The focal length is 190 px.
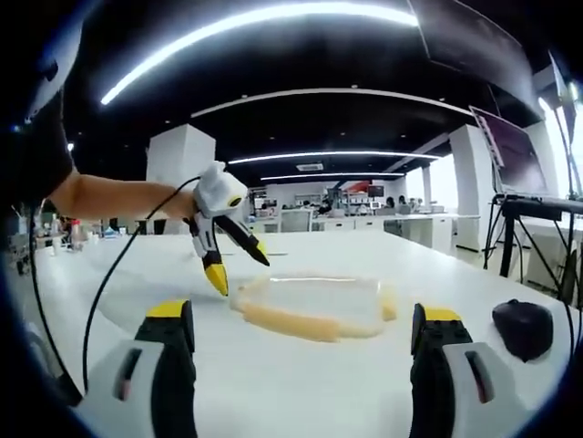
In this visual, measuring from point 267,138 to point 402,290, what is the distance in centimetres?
433.5

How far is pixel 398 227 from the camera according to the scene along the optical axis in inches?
121.87

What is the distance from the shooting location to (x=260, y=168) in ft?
17.787

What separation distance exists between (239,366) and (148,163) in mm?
4187

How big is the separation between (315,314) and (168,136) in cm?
391.4

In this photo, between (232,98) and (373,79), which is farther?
(232,98)

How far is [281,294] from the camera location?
279 mm

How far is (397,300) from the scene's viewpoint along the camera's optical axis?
22.2 centimetres

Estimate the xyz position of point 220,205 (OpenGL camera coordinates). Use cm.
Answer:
(-12.3, 2.6, -27.7)

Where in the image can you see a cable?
(99, 292)

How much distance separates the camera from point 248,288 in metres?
0.300

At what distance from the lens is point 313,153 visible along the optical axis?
478.4 centimetres

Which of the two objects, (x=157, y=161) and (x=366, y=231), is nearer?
(x=366, y=231)

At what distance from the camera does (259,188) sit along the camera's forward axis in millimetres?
5194

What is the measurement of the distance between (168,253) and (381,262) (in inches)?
28.57

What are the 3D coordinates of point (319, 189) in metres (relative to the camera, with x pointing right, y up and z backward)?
(0.496, 0.898, -5.169)

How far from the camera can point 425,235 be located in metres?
2.498

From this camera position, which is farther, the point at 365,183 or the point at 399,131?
the point at 365,183
